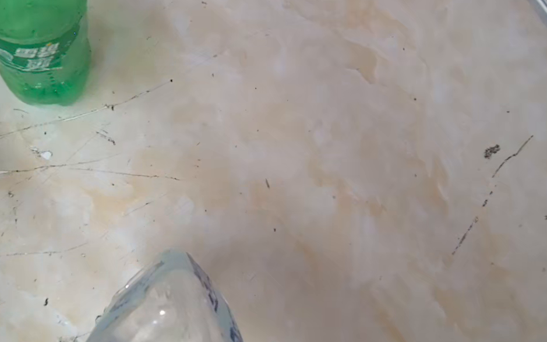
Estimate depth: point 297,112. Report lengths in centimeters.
Depth: 34.9 centimeters.
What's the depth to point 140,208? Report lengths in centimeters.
Close to 27.6 centimeters.
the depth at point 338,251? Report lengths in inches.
13.3 inches or so.
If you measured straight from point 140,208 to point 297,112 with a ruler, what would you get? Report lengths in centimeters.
Close to 15.3 centimeters.
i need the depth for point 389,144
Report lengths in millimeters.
It's 381 millimeters away.
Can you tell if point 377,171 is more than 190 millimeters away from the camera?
yes
